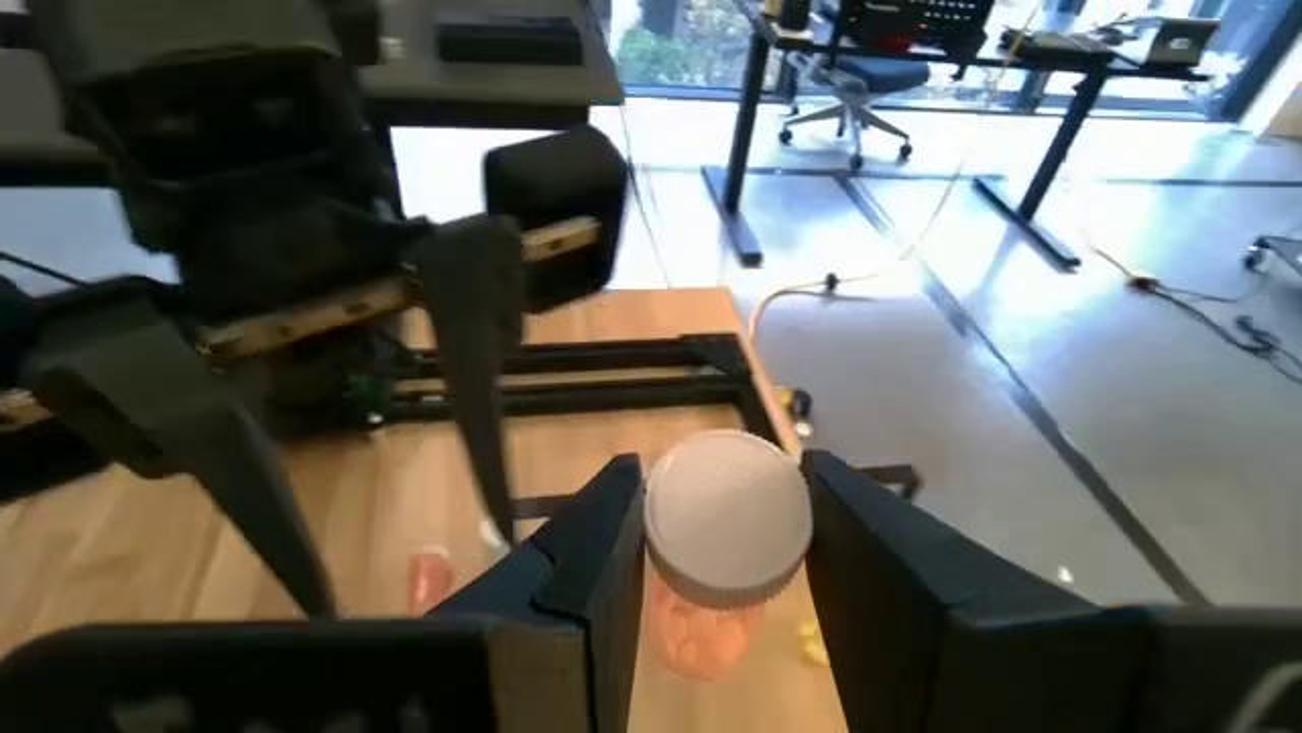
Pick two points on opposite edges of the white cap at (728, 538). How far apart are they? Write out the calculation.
True span ≈ 2.6 cm
Opposite edges: (728, 430), (728, 607)
Span in pixels = 607 - 430 = 177 px
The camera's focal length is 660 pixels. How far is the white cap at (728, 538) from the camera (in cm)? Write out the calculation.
Distance = focal length × true span / span in pixels = 660 × 2.6 / 177 = 9.7 cm
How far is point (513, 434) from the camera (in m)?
0.554
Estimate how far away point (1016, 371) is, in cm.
213.2
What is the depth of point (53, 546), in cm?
43.3
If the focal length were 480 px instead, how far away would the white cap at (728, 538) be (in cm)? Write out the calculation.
Distance = focal length × true span / span in pixels = 480 × 2.6 / 177 = 7.1 cm
